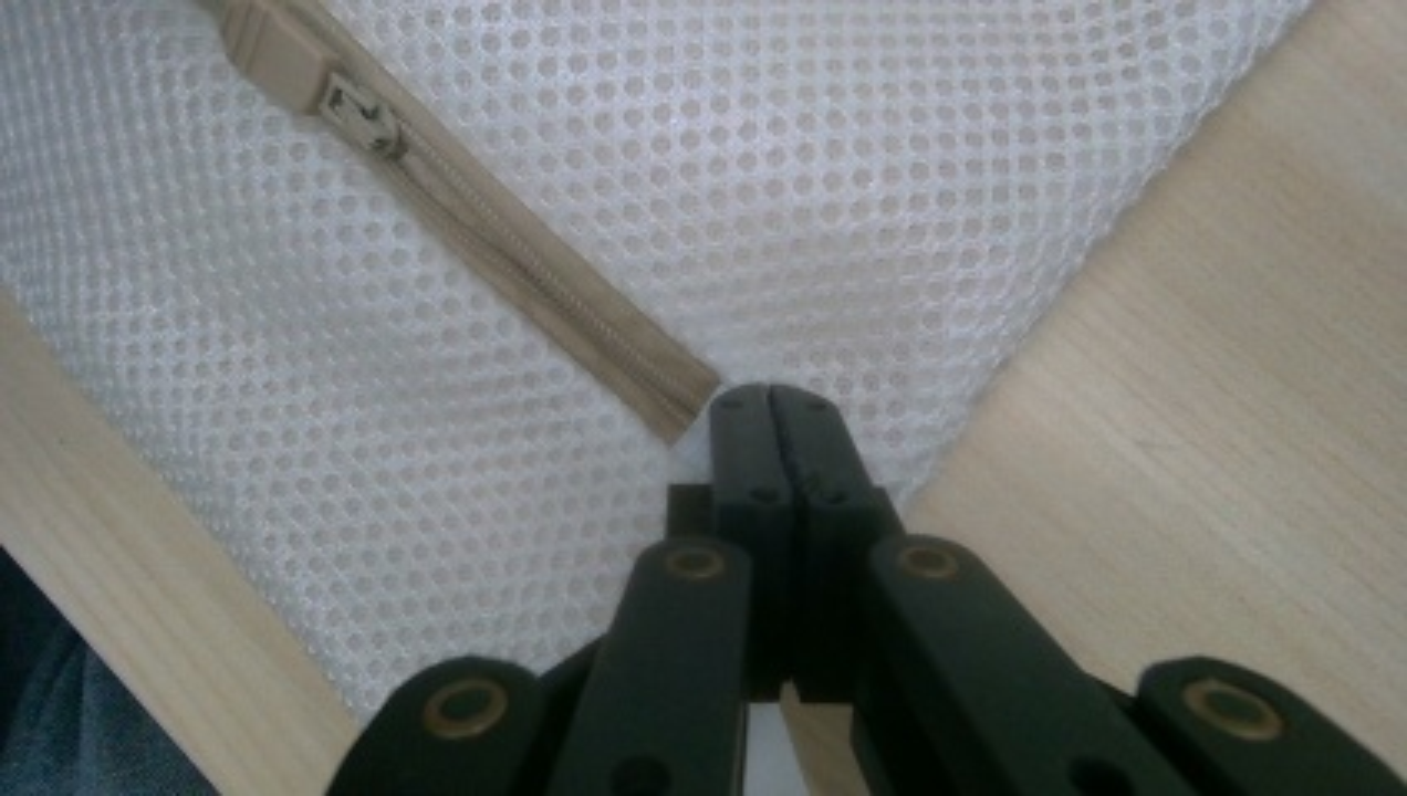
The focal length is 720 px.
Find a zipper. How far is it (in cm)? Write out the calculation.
Pixel: (290, 44)
Endpoints: (438, 235), (492, 177)
Size in pixels = √((492 - 438)² + (235 - 177)²) = 79 px
Actual size ≈ 1.3 cm
Depth = focal length · actual size / size in pixels = 720 · 1.3 / 79 = 11.8 cm
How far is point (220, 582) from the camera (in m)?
0.125
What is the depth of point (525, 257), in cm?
11.5
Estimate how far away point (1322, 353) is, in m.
0.109
